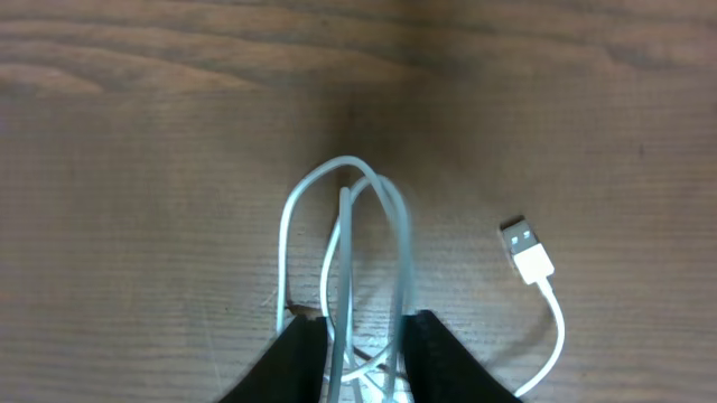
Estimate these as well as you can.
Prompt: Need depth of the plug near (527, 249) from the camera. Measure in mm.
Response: about 169 millimeters

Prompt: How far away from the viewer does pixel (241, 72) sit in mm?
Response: about 172 millimeters

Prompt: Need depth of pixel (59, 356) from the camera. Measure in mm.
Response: about 182 millimeters

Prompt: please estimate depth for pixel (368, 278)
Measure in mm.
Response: about 174 millimeters

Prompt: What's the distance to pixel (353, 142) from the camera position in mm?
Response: about 171 millimeters

